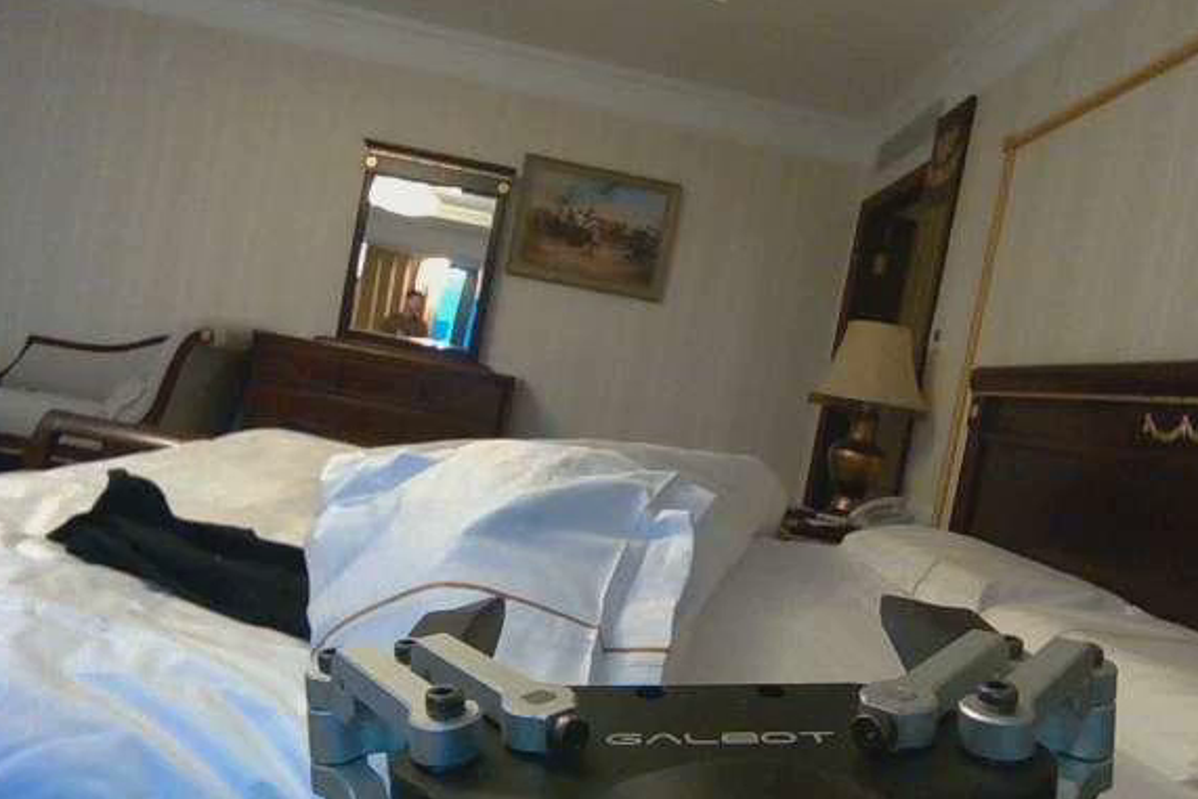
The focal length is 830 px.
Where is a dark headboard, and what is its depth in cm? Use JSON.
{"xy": [1161, 481], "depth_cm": 173.2}
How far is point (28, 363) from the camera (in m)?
3.868
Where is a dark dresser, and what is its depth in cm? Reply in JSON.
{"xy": [359, 393], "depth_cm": 360.9}
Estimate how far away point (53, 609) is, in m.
0.745
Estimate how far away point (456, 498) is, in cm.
68.9
